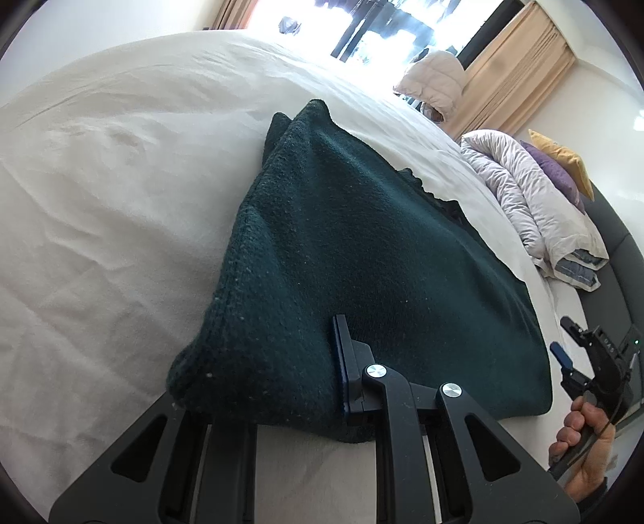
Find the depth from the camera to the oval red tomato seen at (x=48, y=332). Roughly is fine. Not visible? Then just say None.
None
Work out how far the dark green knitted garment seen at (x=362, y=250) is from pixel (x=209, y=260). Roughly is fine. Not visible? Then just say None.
4 in
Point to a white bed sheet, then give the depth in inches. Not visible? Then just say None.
(x=121, y=194), 4 in
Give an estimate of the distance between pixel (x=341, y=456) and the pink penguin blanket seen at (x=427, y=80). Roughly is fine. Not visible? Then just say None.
None
